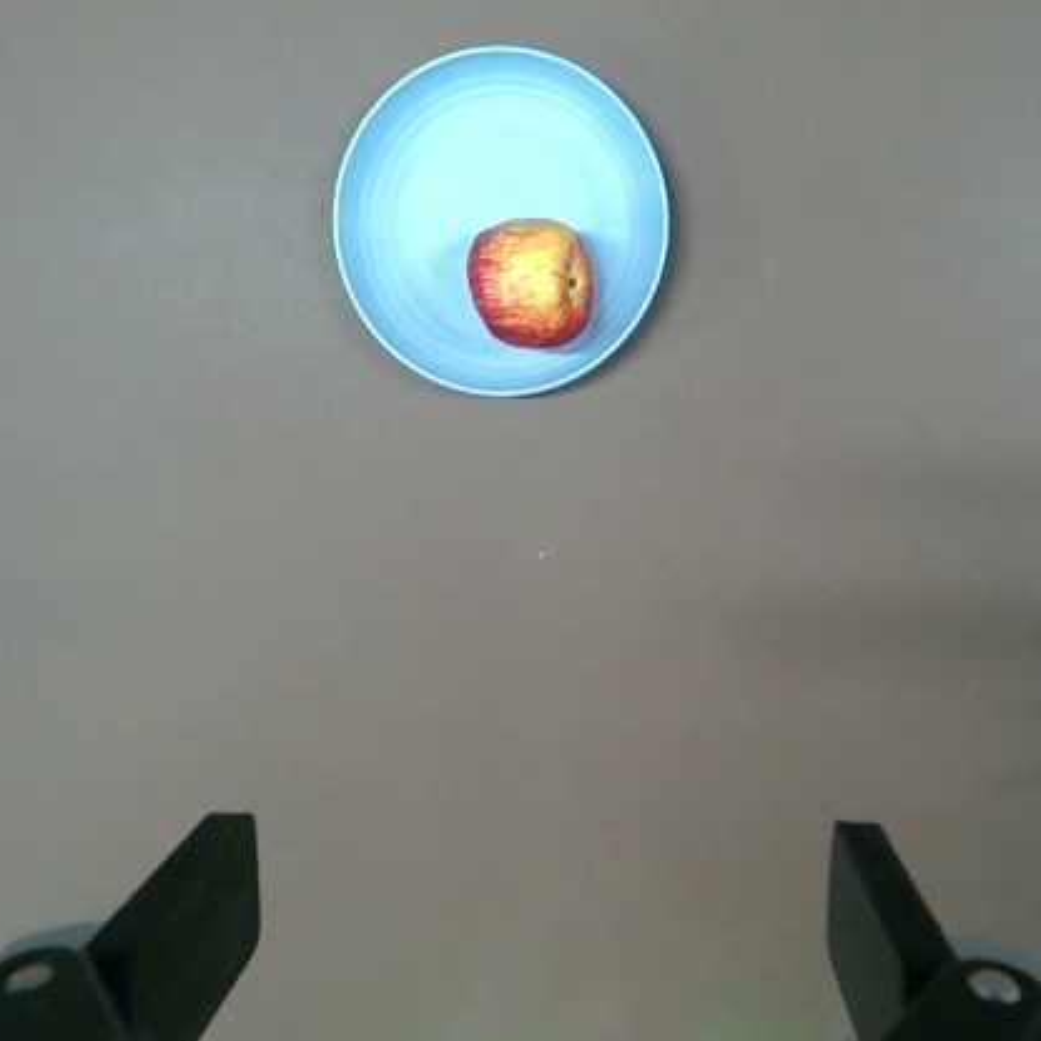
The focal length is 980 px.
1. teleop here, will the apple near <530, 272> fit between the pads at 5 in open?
yes
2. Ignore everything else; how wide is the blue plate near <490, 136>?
7.8 in
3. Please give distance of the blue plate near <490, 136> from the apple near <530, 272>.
roughly 4.4 in
